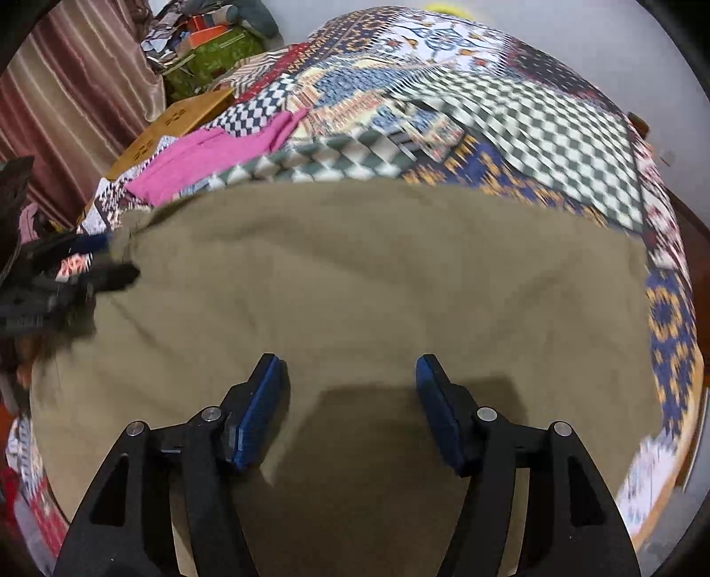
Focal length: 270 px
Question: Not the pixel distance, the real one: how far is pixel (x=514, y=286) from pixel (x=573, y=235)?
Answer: 4.7cm.

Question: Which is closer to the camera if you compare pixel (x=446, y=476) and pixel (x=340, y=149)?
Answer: Pixel (x=446, y=476).

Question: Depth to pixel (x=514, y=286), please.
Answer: 11.1cm.

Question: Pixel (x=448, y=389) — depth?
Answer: 8.5cm.

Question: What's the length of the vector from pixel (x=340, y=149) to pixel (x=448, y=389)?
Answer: 16.3cm.

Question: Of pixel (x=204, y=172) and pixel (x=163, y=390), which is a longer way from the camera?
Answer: Pixel (x=204, y=172).

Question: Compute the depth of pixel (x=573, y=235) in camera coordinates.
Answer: 10.2cm.

